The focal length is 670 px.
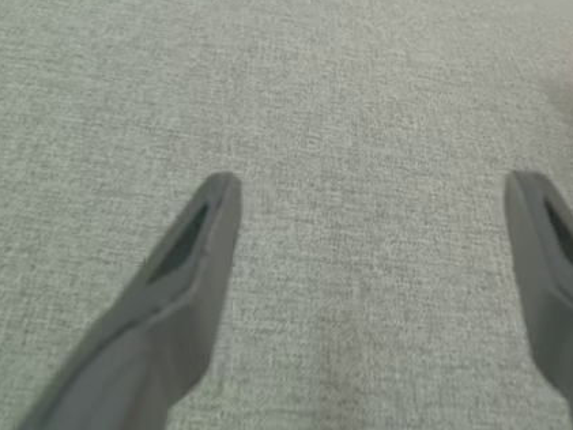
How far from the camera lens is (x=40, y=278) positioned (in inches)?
6.59

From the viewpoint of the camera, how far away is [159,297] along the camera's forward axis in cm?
8.5

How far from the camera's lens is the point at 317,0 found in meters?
0.28

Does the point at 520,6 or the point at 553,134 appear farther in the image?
the point at 520,6

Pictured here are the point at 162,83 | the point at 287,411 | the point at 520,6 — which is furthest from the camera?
the point at 520,6

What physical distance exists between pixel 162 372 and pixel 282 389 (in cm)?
8.1

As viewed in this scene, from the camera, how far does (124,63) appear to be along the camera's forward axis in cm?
22.3

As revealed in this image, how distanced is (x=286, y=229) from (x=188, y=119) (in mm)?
50

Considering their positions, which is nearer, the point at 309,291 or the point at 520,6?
the point at 309,291

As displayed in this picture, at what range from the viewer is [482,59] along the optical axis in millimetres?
267

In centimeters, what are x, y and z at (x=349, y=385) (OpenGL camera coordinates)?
(1.5, -4.0, -16.4)

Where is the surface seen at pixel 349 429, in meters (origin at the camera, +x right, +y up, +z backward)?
(0.014, -0.048, -0.157)

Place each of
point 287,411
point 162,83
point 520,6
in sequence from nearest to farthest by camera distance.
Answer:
point 287,411, point 162,83, point 520,6

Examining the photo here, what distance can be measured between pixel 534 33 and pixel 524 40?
0.01 m

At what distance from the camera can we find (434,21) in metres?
0.28

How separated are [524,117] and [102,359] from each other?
0.21 m

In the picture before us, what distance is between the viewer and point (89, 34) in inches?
9.05

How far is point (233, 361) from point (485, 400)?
0.205 ft

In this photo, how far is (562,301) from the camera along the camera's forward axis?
79 mm

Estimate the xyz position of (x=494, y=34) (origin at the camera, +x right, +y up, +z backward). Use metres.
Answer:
(0.093, 0.081, -0.287)

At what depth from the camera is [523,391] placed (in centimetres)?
17.1

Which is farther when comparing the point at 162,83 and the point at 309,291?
the point at 162,83
